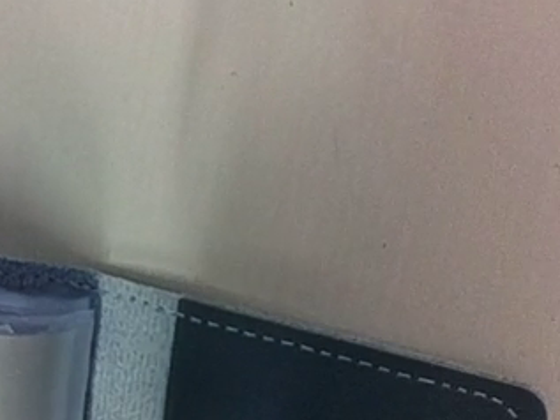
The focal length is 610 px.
**Question:** Depth to pixel [50, 267], please. [cm]
**Answer:** 9.9

**Question:** distance from pixel [66, 323] to pixel [9, 37] (cm)?
**Answer:** 6.2

**Question:** how far away is pixel [9, 37] from the camera in this shot
[cm]
**Answer:** 11.2

**Question:** Pixel [13, 364] is how far from the camera (cm)?
**Answer:** 8.6

**Question:** So how far away from us is pixel [78, 397] in this picture (cm)?
**Answer:** 9.6

**Question:** Given 5 cm, is pixel [85, 216] nearer the camera than that?
**Answer:** no

